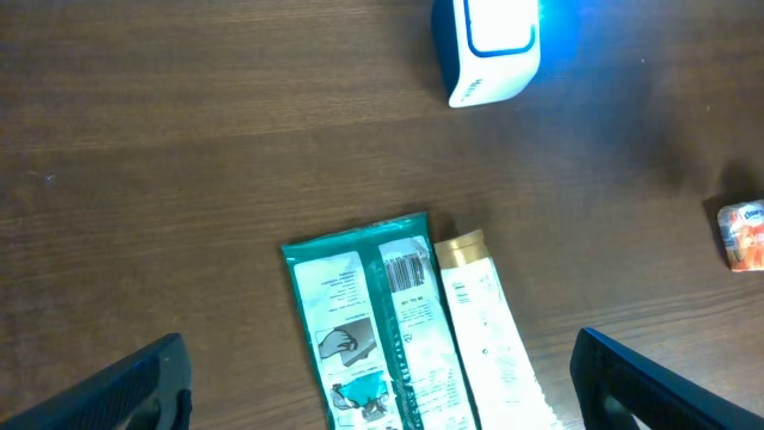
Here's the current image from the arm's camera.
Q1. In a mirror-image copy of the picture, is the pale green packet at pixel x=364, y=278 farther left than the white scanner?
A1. no

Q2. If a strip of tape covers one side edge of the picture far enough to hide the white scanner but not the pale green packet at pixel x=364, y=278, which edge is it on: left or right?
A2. right

